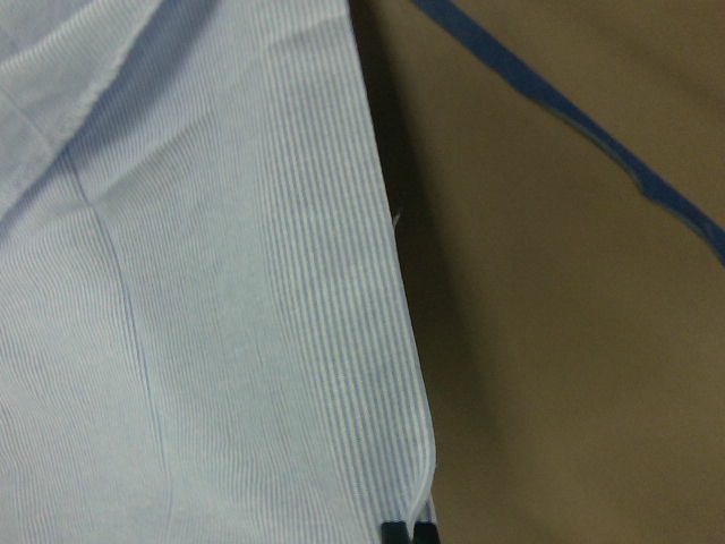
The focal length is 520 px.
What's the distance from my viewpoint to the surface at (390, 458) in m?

I'd estimate 0.175 meters.

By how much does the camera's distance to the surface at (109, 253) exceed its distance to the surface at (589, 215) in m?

Looks like 0.043 meters.

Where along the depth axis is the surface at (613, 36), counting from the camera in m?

That's 0.200 meters.

